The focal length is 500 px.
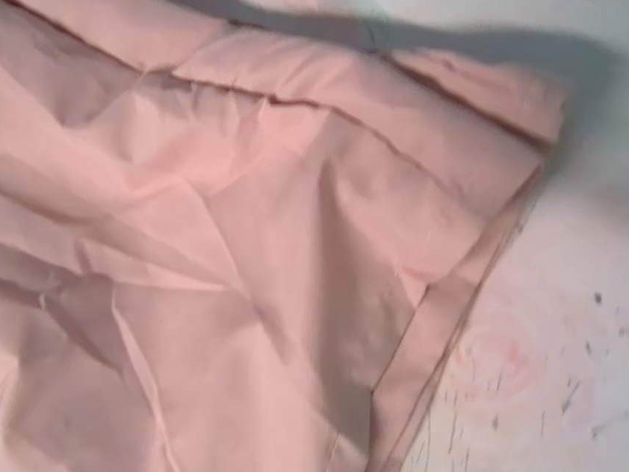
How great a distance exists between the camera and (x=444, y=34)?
0.845ft

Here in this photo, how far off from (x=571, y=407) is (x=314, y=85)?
171mm

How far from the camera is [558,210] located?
0.745 ft

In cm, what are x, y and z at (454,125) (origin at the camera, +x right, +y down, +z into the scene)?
(5.8, -4.3, 21.4)

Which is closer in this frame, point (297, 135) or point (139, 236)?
point (297, 135)

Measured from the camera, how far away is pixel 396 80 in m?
0.224

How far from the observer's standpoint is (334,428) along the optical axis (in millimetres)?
219

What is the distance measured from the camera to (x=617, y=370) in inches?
8.27

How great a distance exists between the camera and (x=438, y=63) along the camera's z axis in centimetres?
23.0

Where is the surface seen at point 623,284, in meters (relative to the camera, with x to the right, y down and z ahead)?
(0.127, 0.019, 0.214)

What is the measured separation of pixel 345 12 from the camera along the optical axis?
0.279 meters

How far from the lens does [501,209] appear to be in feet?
0.763

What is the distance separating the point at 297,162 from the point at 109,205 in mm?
122

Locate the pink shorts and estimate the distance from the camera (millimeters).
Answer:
(142, 216), 288 millimeters

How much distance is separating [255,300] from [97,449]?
109 millimetres

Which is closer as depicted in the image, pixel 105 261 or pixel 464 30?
pixel 464 30

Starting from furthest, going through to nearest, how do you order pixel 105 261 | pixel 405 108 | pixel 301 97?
1. pixel 105 261
2. pixel 301 97
3. pixel 405 108

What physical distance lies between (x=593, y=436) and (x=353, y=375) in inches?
3.95
